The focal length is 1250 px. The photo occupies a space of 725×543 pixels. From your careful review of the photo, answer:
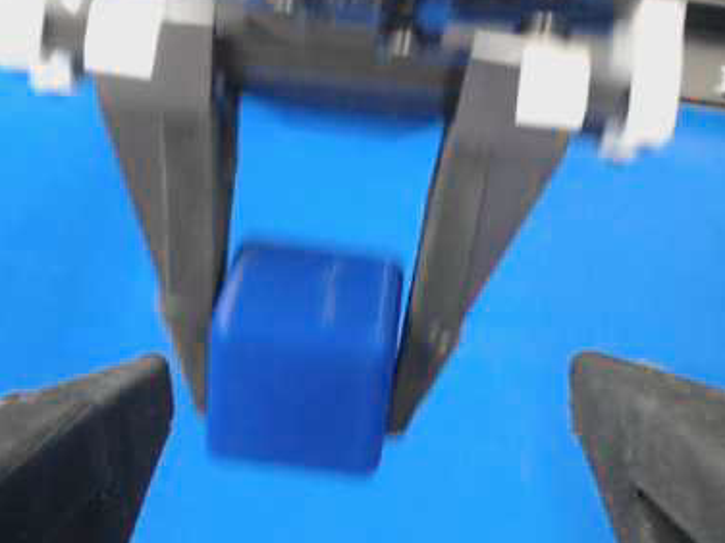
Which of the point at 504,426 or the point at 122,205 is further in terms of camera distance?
the point at 122,205

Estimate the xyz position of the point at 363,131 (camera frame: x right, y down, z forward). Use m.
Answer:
(0.001, -0.082, 0.739)

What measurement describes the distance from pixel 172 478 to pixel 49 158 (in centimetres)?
23.1

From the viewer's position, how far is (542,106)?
0.235 m

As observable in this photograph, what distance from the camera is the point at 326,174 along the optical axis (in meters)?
0.698

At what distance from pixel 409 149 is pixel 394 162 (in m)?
0.020

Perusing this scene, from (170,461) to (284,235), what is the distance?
173 mm

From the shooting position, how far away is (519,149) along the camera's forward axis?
0.236m

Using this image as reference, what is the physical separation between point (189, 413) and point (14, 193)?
17.3 centimetres

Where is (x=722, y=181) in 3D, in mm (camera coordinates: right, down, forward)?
(214, -53, 745)

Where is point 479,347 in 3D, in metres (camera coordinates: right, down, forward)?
(0.056, 0.037, 0.599)

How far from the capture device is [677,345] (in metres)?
0.619

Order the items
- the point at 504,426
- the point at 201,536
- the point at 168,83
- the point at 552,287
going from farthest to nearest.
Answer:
the point at 552,287 → the point at 504,426 → the point at 201,536 → the point at 168,83

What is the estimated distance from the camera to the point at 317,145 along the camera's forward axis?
2.360ft

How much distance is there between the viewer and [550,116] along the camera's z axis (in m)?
0.234

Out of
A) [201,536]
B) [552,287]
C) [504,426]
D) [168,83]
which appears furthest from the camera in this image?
[552,287]

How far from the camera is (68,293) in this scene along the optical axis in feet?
1.908

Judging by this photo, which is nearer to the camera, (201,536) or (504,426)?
(201,536)

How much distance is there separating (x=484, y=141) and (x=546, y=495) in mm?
323

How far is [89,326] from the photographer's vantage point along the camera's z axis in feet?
1.858

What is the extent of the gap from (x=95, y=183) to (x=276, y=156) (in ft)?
0.345

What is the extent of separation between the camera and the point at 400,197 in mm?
693

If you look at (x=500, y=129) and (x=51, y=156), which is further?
(x=51, y=156)
